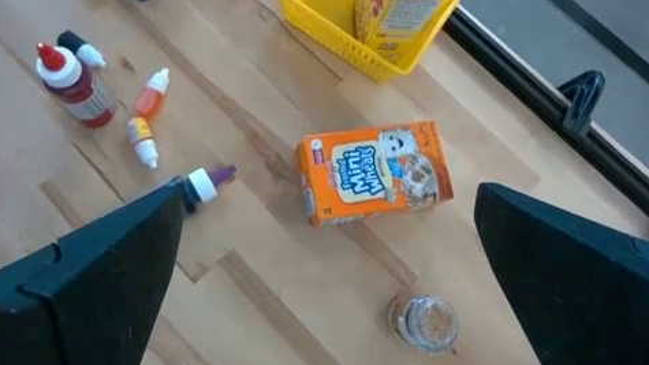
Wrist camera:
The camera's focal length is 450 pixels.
The orange bottle at (146, 107) is located 328 mm from the end effector's fingertips.
The left/right displacement of the orange box at (375, 174) relative to the tool tip is 54 mm to the right.
From the lens, the orange box at (375, 174) is about 377 mm away.
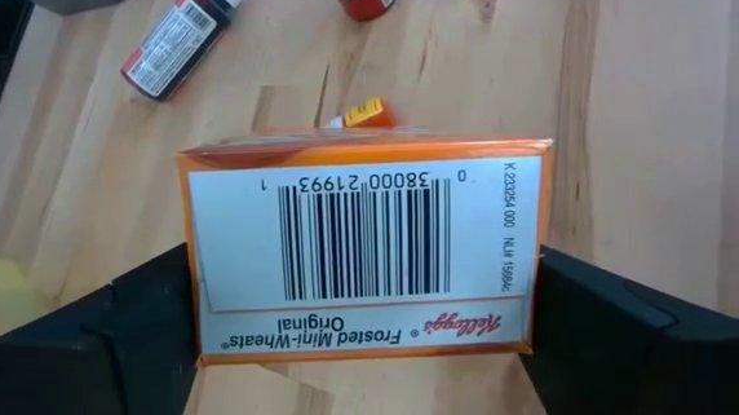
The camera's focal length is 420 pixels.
The box at (364, 232) is located 32 mm from the end effector's fingertips.
